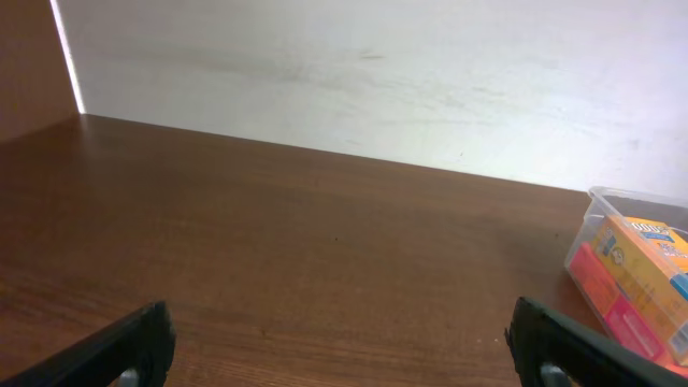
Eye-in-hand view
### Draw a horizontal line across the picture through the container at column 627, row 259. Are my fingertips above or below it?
below

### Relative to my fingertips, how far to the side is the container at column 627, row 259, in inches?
10.4 to the right

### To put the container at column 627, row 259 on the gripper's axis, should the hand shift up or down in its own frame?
down

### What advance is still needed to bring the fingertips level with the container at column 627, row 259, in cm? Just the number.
19.4

